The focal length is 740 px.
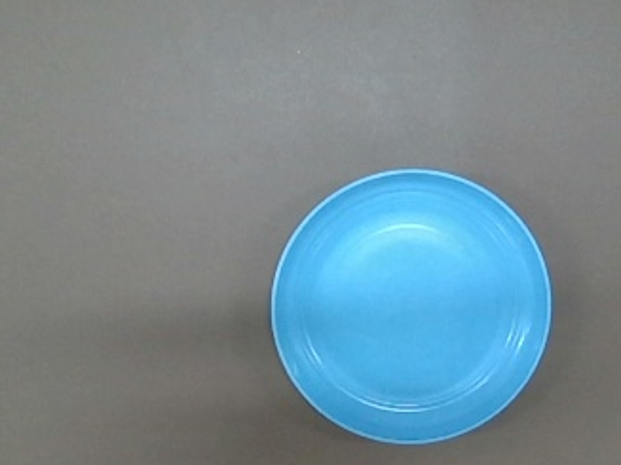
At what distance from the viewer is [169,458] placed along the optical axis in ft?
1.826

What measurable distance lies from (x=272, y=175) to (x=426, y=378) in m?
0.187

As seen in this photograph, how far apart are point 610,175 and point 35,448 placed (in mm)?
478

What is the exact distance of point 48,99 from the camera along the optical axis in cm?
54.0

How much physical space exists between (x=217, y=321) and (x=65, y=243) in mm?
125

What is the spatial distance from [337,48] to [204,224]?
15.8 centimetres

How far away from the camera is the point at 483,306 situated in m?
0.532

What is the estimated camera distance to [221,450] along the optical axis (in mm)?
555

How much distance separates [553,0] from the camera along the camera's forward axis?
0.524m

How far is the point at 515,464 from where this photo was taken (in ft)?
1.797

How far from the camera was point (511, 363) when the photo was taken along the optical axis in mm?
524

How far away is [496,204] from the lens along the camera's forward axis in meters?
0.511

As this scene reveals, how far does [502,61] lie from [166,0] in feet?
0.789

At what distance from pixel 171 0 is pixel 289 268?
0.205 meters

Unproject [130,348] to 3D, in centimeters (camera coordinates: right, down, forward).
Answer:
(-13.5, 8.8, 55.1)

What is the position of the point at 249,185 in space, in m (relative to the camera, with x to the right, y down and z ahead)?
(-0.044, -0.033, 0.540)

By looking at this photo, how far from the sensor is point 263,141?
0.537 m

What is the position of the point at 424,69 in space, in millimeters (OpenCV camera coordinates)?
(81, -115, 530)
